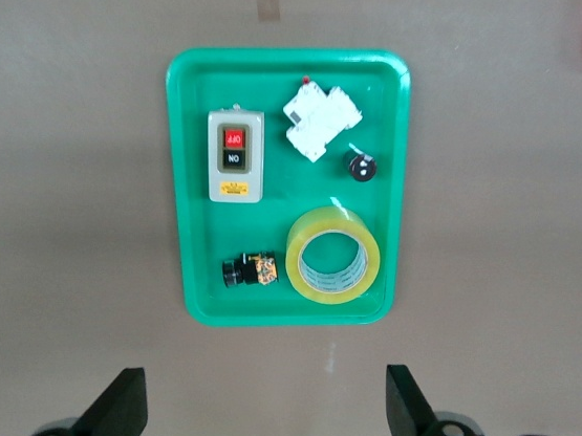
How far ahead, along the approach direction, is the green tray at (188, 227) from the gripper fingers?
(1) 7.0 inches (2) 12.6 inches (3) 22.6 inches (4) 40.8 inches
Answer: 2
How much should the claw move across and up or down to aim at the green tray at (188, 227)?
(1) left: 4.5 inches; down: 1.0 inches (2) right: 4.5 inches; down: 1.0 inches (3) left: 4.5 inches; up: 1.0 inches (4) right: 4.5 inches; up: 1.0 inches
Answer: 3
